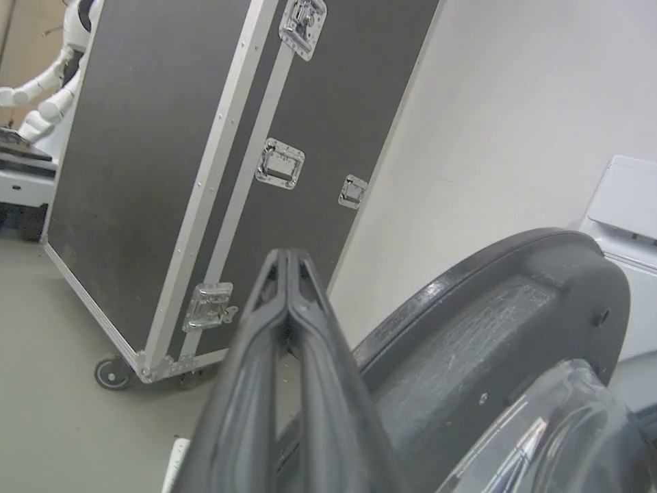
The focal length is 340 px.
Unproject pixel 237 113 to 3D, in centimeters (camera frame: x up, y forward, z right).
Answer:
(27.0, 65.5, -18.4)

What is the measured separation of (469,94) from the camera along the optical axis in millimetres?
1096

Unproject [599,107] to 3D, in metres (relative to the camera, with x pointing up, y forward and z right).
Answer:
(0.360, 0.897, 0.699)

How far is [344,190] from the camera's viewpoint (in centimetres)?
110.8

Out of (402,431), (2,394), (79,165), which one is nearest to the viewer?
(402,431)

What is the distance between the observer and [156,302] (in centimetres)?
74.0

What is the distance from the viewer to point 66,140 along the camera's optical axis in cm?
108.4

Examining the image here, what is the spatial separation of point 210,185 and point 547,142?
3.024ft

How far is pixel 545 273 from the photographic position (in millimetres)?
205

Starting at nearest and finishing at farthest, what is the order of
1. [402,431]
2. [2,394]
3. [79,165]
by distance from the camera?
1. [402,431]
2. [2,394]
3. [79,165]

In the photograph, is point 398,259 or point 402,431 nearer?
point 402,431

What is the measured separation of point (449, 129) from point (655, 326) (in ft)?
2.804

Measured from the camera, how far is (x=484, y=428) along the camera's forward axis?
7.72 inches

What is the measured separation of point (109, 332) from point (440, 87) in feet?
4.171

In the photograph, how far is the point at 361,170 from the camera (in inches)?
45.18

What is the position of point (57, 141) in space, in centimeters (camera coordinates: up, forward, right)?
(45.9, 130.6, -118.1)

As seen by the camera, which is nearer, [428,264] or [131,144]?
[131,144]

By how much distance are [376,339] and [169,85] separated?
0.823m

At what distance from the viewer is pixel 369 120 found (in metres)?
1.065

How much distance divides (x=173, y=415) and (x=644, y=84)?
1.438 meters

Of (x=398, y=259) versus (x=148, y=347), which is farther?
(x=398, y=259)

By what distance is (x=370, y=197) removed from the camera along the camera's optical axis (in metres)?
1.275

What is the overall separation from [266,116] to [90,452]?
0.840 meters
